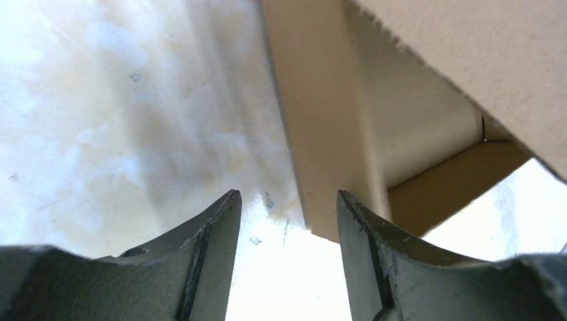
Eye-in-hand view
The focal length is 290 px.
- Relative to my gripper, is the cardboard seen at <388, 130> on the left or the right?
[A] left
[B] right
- B
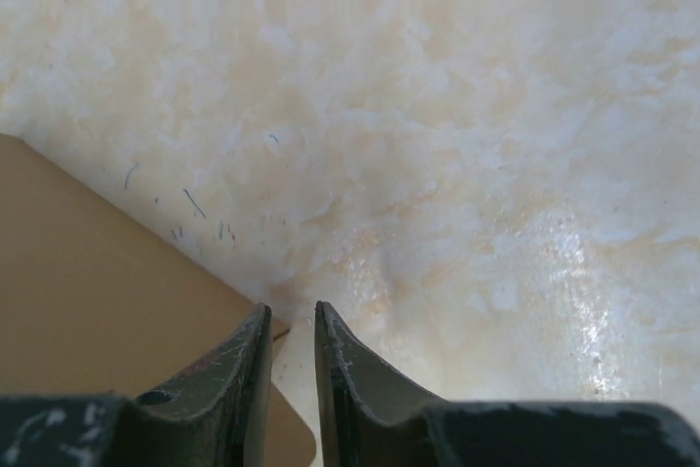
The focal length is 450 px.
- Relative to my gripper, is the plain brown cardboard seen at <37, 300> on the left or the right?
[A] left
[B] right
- A
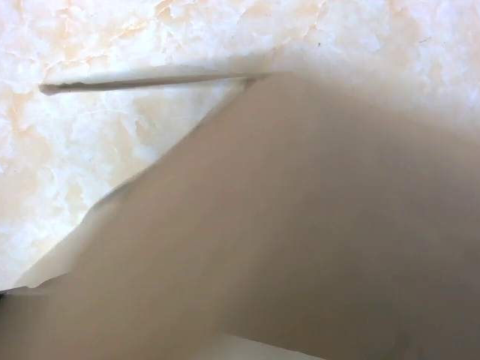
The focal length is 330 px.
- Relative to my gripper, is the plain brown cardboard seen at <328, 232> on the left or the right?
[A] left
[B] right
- B
